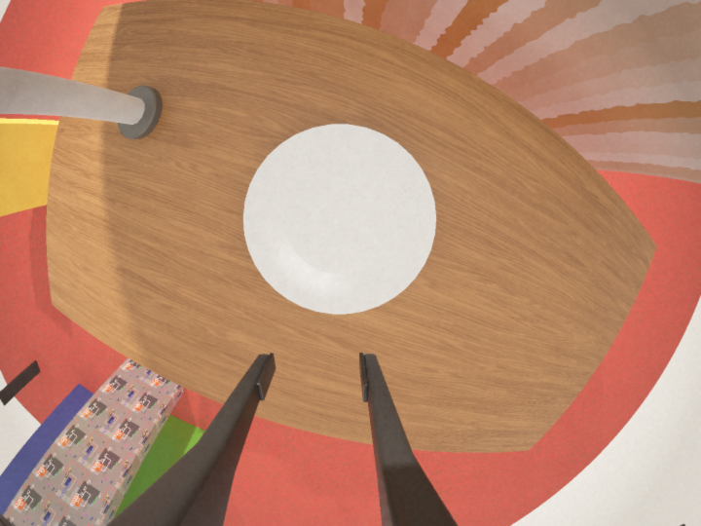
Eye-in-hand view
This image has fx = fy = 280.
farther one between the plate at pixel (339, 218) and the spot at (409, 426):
The spot at (409, 426).
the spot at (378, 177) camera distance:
356 mm.
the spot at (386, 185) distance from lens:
360 mm.
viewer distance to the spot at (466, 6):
347 mm.
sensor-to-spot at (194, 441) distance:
1279 mm.
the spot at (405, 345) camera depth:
444 mm.
